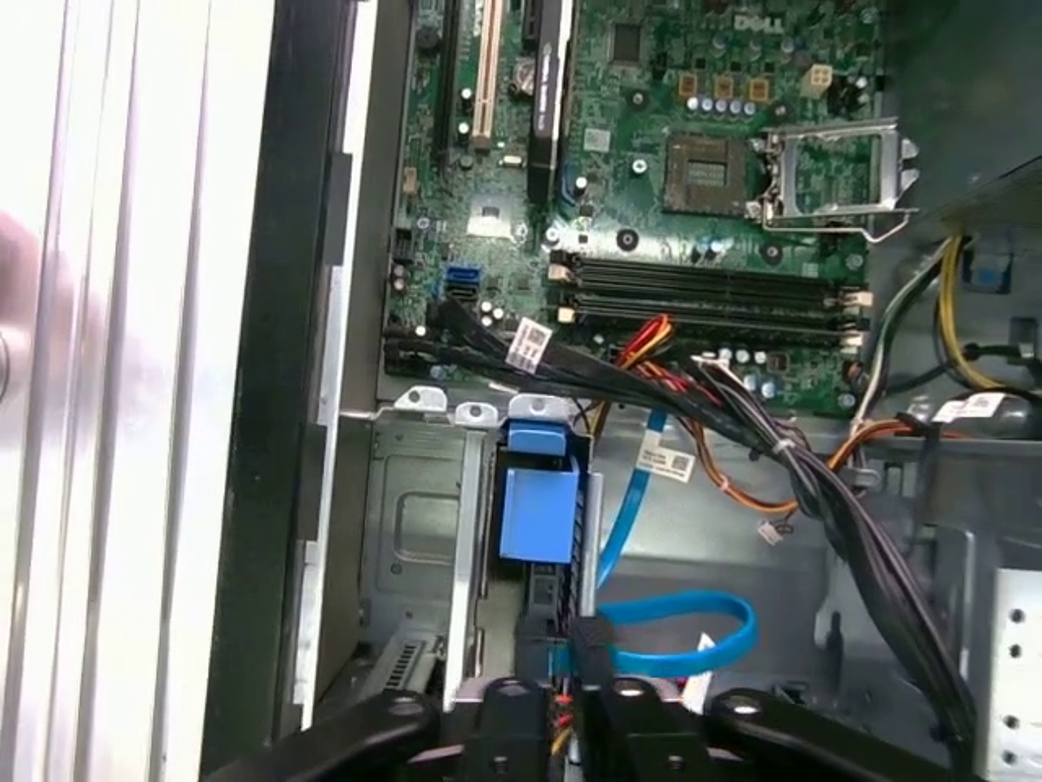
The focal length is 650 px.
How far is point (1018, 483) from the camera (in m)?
0.221
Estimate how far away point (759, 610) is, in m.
0.341
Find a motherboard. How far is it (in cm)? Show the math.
Location: (606, 171)
Edges: (403, 161), (865, 209)
Apparent size = sqrt((865 - 403)**2 + (209 - 161)**2) = 464 px
True size ~ 23.2 cm
Depth = focal length * true size / apparent size = 650 * 23.2 / 464 = 32.5 cm
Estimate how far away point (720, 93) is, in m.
0.330
